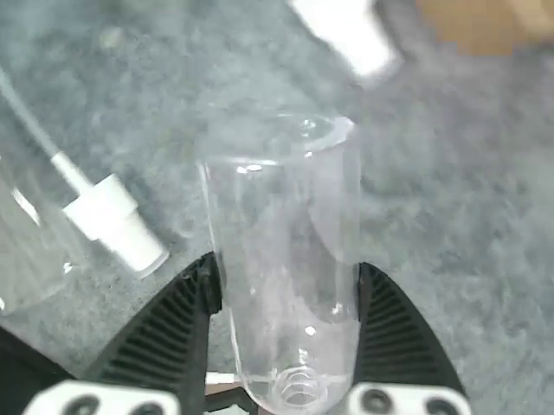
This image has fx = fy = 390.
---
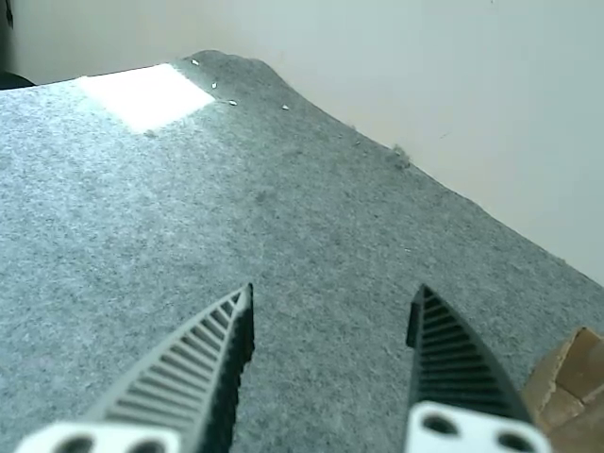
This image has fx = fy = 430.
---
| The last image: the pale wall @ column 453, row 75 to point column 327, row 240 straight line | 24.9 centimeters |
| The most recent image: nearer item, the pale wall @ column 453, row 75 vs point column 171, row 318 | point column 171, row 318 |
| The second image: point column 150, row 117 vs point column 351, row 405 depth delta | 14.5 centimeters |
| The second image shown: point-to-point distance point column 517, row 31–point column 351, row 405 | 37.7 centimeters |
